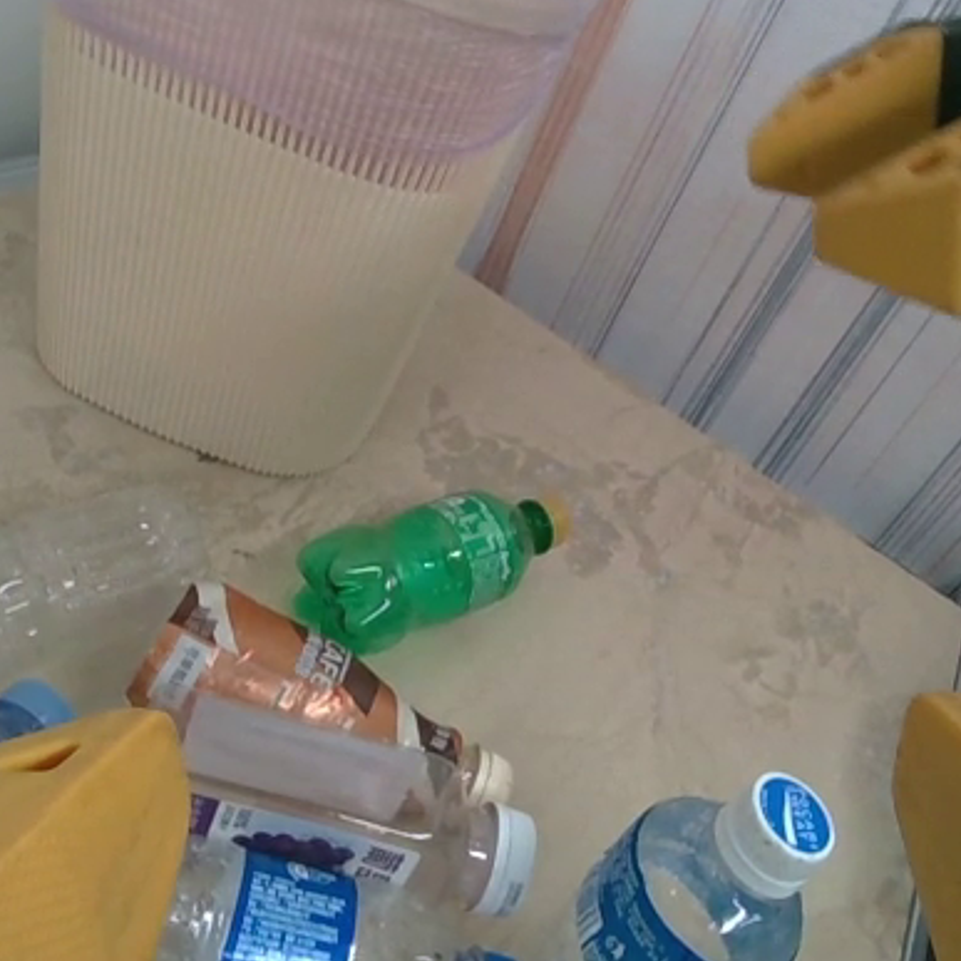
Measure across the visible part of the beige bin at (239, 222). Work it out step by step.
Real span: about 21.1 cm
Edge pixels: (51, 9), (470, 230)
Span in pixels = sqrt((470 - 51)^2 + (230 - 9)^2) = 474 px
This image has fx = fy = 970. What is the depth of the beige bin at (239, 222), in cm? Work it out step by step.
Depth = focal length * real span / span in pixels = 970 * 21.1 / 474 = 43.2 cm
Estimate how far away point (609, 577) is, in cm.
59.1
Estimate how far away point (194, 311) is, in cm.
48.5
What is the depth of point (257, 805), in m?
0.340
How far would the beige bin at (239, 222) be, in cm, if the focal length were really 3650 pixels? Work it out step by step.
Depth = focal length * real span / span in pixels = 3650 * 21.1 / 474 = 162.5 cm
